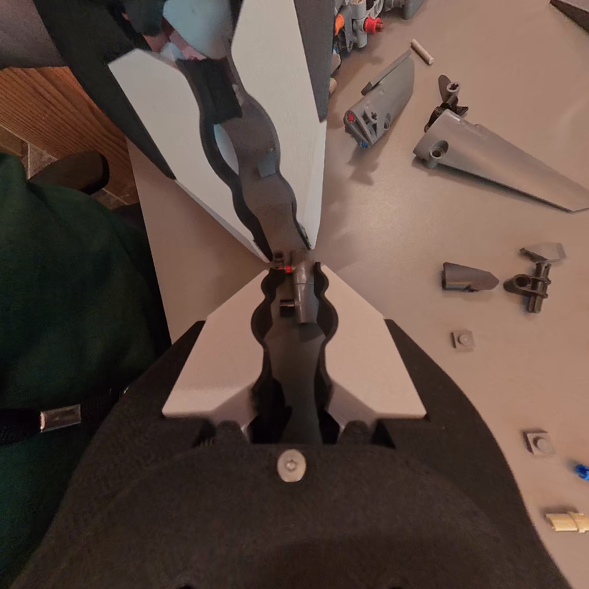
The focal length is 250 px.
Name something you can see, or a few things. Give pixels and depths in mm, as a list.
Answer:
- grey lego connector (304,296): 144 mm

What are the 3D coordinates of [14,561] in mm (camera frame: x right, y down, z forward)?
(-110, 105, 97)

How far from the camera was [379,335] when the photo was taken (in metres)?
0.087

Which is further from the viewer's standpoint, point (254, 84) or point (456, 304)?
point (456, 304)

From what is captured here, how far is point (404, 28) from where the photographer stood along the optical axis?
176 mm

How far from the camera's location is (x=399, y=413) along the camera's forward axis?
0.207 ft

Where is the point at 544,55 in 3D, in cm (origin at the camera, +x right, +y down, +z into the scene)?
(14.3, -13.7, 14.1)

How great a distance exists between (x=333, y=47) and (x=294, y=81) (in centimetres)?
13.6

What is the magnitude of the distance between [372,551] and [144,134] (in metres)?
0.145

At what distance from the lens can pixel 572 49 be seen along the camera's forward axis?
0.137 m

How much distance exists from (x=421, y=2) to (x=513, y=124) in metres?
0.122

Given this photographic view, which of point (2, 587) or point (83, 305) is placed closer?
point (2, 587)

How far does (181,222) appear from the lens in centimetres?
20.1

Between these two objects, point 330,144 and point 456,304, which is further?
point 330,144

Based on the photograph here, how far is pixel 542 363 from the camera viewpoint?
11.1 centimetres

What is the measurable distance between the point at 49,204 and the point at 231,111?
141 mm

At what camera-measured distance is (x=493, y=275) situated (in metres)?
0.124

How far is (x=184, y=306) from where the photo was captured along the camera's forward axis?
0.591 ft
